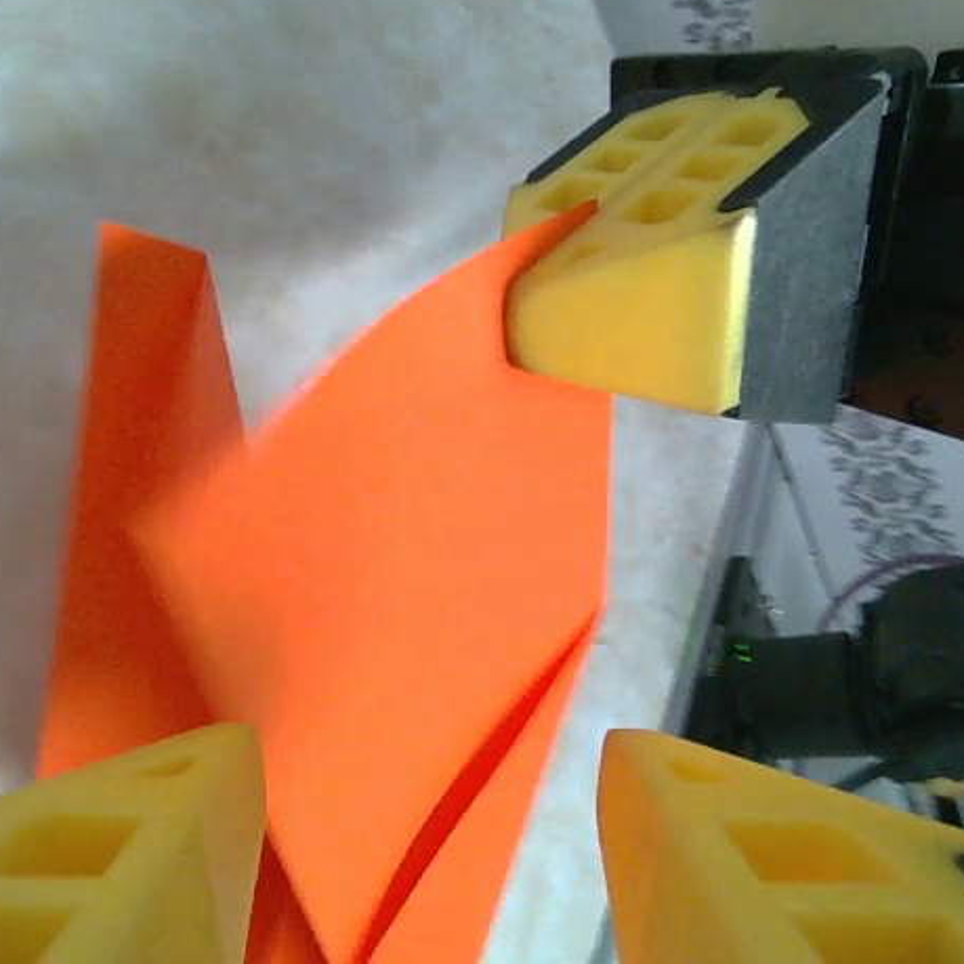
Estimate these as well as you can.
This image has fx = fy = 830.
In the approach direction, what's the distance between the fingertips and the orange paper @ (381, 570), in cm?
Around 3.1 cm to go.

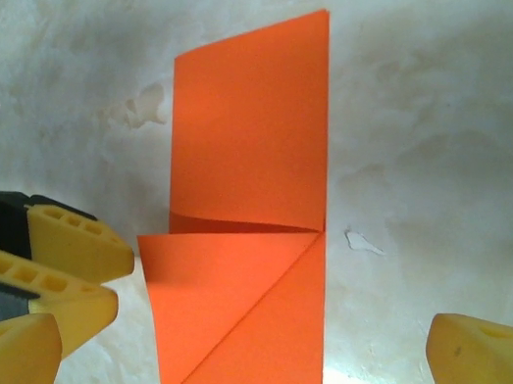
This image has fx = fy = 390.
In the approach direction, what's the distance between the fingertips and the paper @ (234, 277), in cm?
Around 8.1 cm to go.

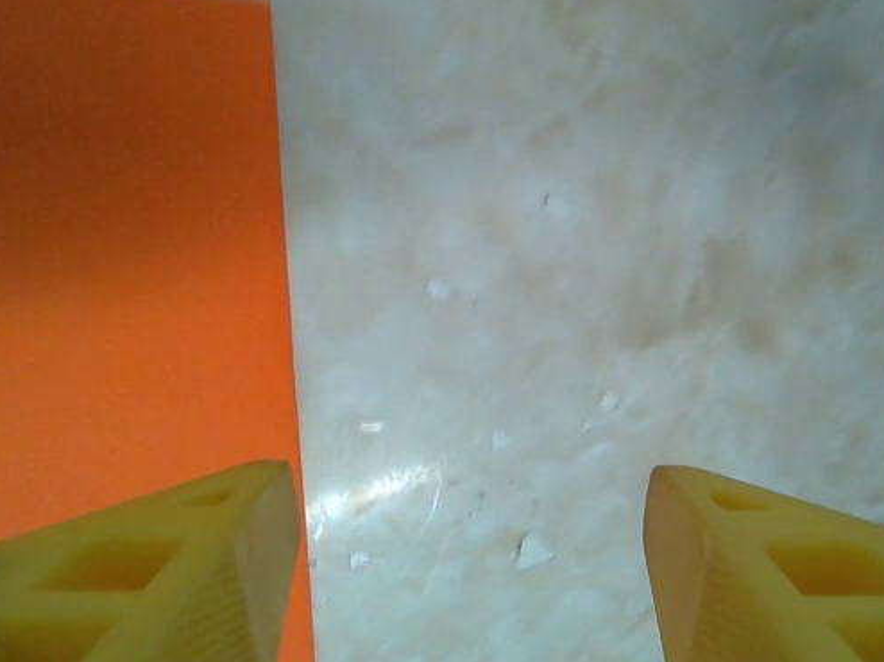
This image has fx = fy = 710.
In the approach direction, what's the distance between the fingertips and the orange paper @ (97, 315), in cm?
Around 7.0 cm to go.

